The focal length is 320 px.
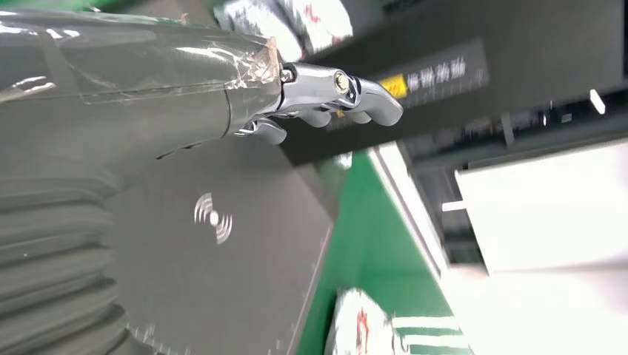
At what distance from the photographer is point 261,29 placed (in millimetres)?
458

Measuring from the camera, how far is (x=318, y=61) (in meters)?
0.354

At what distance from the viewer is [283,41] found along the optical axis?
482mm
